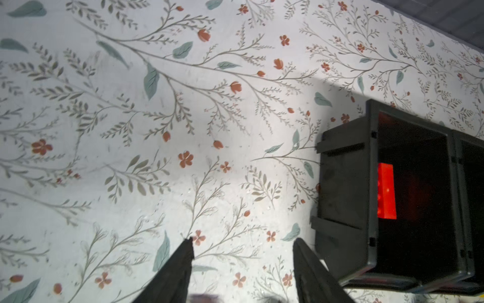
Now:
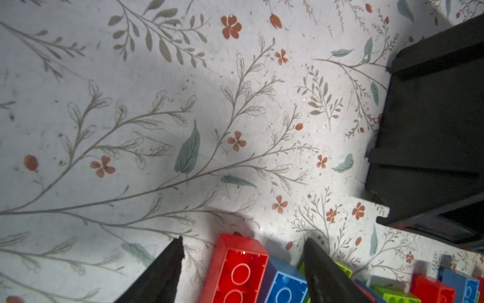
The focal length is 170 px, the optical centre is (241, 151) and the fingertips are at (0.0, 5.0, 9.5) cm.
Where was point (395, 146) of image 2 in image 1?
[331, 212]
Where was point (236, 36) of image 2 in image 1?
[190, 164]
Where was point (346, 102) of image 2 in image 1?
[285, 183]
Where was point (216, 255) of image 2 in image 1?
out of view
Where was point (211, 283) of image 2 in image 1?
out of view
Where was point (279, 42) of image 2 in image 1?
[222, 157]
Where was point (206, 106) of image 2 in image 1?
[173, 218]
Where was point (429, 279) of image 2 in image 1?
out of view
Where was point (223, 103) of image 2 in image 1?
[185, 212]
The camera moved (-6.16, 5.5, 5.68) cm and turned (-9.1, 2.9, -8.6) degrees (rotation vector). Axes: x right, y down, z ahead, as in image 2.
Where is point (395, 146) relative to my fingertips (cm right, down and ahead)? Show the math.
Same point in image 1: (331, 212)
Lens distortion: small
Corrected for the turn = (331, 212) rotated by (9.1, -2.9, 8.6) degrees = (309, 193)
Disparity in x = 309 - 395 = -86 px
Pixels from centre = 309 - 241 = 68 px
Depth = (focal length × move right - pixels from centre × move ahead) / disparity = (170 × (-6.16) - 68 × 5.68) / (-86) = (-1047.2 - 386.24) / (-86) = -1433.44 / (-86) = 16.7 cm
Right of the camera = (x - centre x) × depth / focal length = (395 - 241) × 16.7 / 170 = 15.1 cm
Down from the camera = (y - centre y) × depth / focal length = (146 - 151) × 16.7 / 170 = -0.5 cm
From the fingertips = (right, down, depth) - fingertips = (15.1, -0.5, 16.7) - (0.0, 5.0, 9.5) = (15.1, -5.5, 7.2) cm
Between the fingers? no
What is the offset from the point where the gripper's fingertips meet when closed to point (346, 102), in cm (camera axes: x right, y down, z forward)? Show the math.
Same point in image 1: (285, 183)
Lens distortion: small
Corrected for the turn = (285, 183) rotated by (9.1, -2.9, 8.6) degrees = (272, 161)
Disparity in x = 272 - 346 = -74 px
Pixels from centre = 272 - 241 = 31 px
Depth = (focal length × move right - pixels from centre × move ahead) / disparity = (170 × (-6.16) - 31 × 5.68) / (-74) = (-1047.2 - 176.08) / (-74) = -1223.28 / (-74) = 16.5 cm
Right of the camera ≈ 10.2 cm
Down from the camera ≈ -4.4 cm
From the fingertips = (right, down, depth) - fingertips = (10.2, -4.4, 16.5) - (0.0, 5.0, 9.5) = (10.2, -9.4, 7.0) cm
Between the fingers? no
